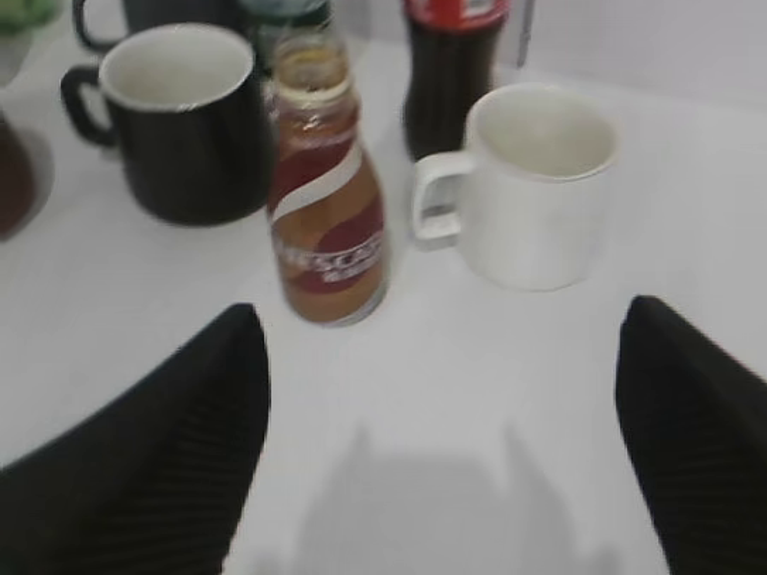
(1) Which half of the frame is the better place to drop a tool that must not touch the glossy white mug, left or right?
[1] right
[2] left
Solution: [2] left
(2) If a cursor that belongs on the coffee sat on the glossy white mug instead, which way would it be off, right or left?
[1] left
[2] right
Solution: [2] right
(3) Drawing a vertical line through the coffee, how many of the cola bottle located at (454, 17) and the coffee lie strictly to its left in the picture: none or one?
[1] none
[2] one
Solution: [1] none
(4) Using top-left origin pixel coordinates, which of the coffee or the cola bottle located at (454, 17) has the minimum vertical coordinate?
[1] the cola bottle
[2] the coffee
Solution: [1] the cola bottle
